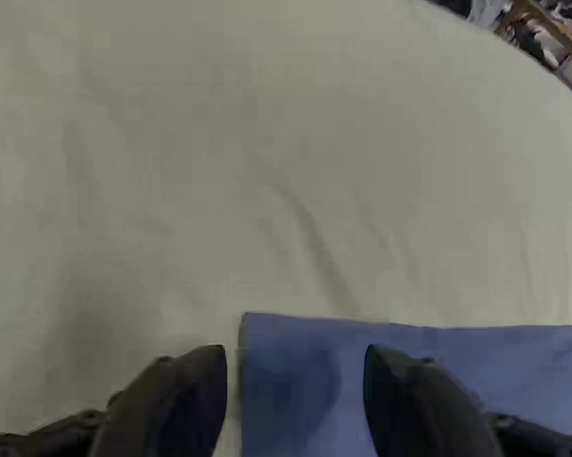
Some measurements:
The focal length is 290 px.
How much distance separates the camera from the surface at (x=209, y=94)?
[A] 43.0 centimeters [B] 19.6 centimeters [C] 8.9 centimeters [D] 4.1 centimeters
B
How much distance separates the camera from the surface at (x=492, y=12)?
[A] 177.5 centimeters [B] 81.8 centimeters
B
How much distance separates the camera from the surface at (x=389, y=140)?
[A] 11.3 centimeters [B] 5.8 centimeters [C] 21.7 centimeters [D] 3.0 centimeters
C
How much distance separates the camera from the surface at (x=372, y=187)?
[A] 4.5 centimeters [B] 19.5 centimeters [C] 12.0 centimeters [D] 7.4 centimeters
B
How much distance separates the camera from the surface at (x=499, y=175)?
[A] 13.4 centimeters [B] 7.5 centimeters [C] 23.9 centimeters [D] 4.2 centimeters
C
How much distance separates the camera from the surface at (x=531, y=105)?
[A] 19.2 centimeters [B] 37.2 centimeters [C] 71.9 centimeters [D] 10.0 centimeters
B
